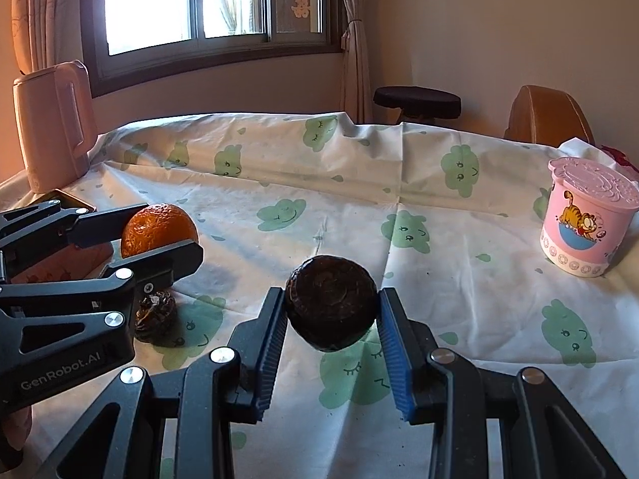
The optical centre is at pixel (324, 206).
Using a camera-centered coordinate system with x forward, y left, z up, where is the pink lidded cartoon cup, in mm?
[189, -214, -3]
